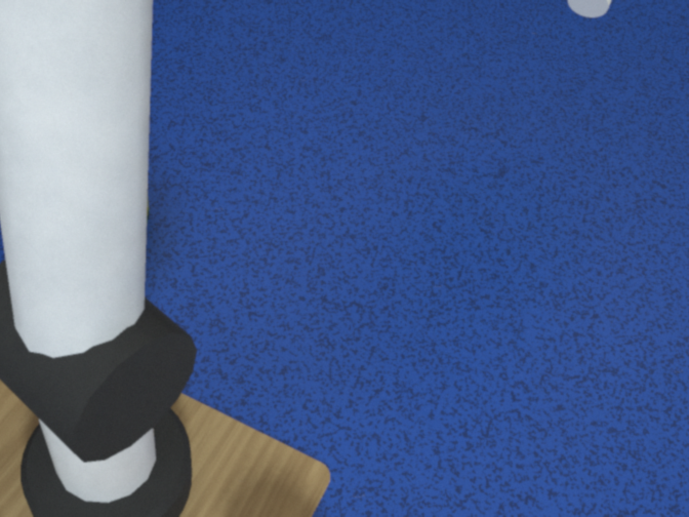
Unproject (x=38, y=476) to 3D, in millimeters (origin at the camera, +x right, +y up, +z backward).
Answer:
(-170, -121, -460)

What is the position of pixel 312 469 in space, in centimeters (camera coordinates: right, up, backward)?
(-2.0, -13.1, -52.0)

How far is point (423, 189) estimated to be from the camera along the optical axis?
69.4 centimetres

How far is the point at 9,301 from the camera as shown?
0.363 m

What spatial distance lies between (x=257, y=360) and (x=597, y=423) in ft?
0.766

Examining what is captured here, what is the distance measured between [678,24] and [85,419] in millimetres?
789

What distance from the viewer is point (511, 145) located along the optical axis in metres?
0.743

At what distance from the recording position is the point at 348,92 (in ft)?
2.506

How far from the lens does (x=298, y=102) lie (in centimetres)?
74.8

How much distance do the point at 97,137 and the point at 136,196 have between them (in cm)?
3.9

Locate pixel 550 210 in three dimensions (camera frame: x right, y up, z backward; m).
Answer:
(0.170, 0.039, -0.695)

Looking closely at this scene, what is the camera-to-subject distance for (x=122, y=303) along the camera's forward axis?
34.2cm

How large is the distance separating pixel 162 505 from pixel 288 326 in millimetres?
169

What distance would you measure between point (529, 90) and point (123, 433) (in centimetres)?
55.2

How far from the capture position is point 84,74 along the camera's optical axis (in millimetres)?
255

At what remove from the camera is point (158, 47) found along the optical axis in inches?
30.51

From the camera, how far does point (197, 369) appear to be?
0.558 metres
